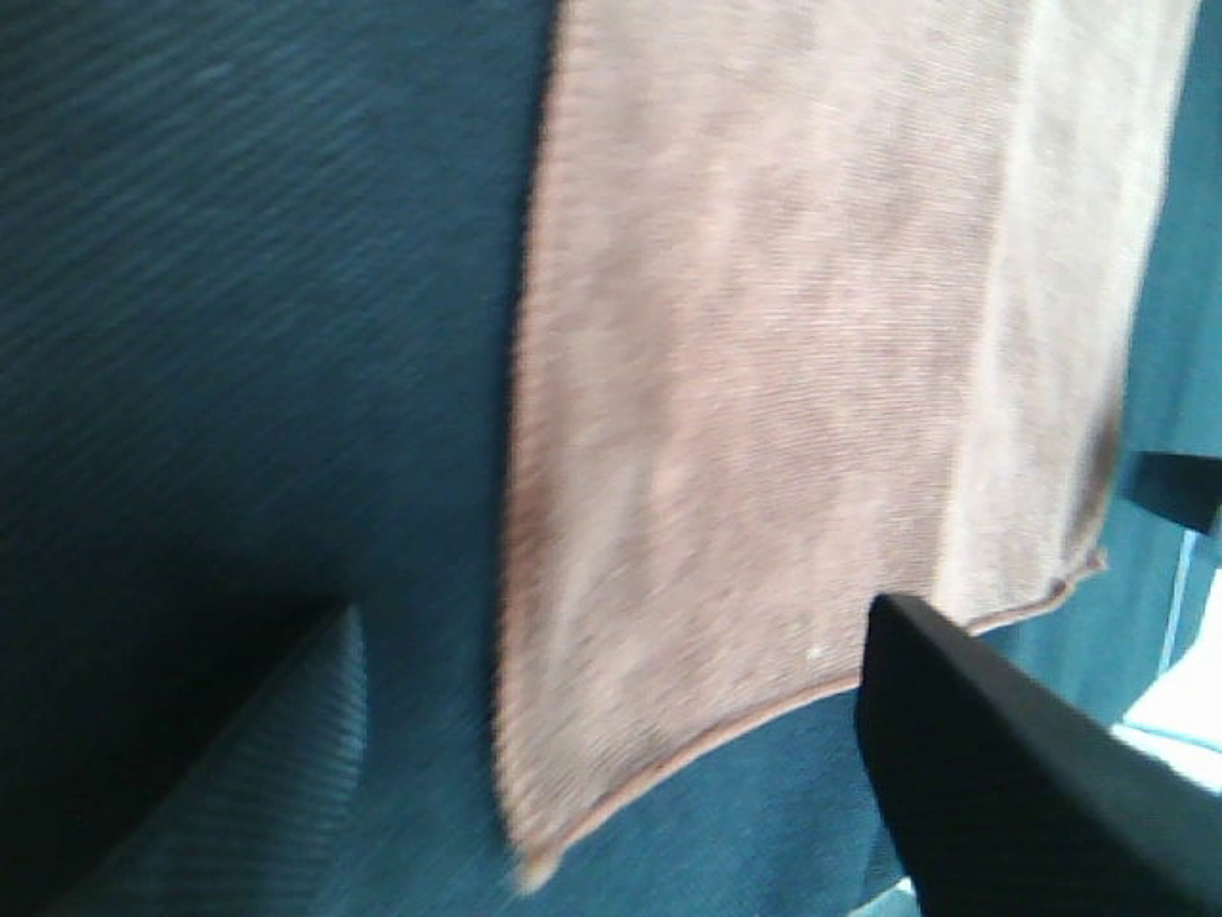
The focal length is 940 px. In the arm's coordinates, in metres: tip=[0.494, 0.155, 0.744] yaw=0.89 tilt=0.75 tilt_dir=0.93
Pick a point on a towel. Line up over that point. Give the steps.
Towel: at (804, 383)
Going straight down, the gripper lands at: (509, 603)
Gap right in the image ≈ 0.078 m
Gap up in the image ≈ 0.017 m
Image right, in the arm's axes = (cos(yaw), sin(yaw)) = (cos(0.89), sin(0.89)) = (0.629, 0.777)
Image up, in the arm's axes = (-sin(yaw), cos(yaw)) = (-0.777, 0.629)
Move = gap right × image right + gap up × image up = 0.078 × (0.629, 0.777) + 0.017 × (-0.777, 0.629) = (0.036, 0.071) m
Target = tip + move = (0.494, 0.155) + (0.036, 0.071) = (0.530, 0.226) m
Distance to move = √(0.036² + 0.071²) = 0.080 m
Lined up to begin with (within 0.02 m)? 0.080 ≥ 0.02, so no
